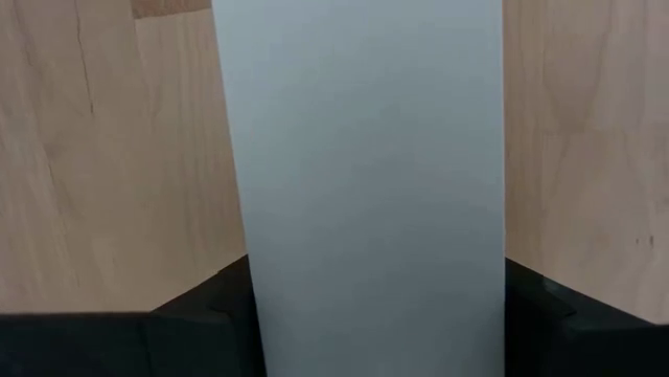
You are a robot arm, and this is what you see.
(1) Which object has the greater depth, the spot at (294, 309) or the spot at (33, 241)?
Solution: The spot at (33, 241).
(2) What distance is the spot at (313, 231) from the camera at? Use m.
Solution: 0.065m.
(3) The spot at (33, 241) and the white flat cover near (365, 136): distance? Use m.
Solution: 0.136m.
(4) What distance is the white flat cover near (365, 136) from the camera at? Use m.
Solution: 0.062m.
(5) Tell me the distance between the camera and the spot at (121, 276). Use m.
Solution: 0.124m.
(6) Depth of the spot at (461, 212) from the viewer? Use m.
Solution: 0.064m.
(7) Are the camera and the spot at (309, 192) more than 0.03m apart?
Solution: Yes.
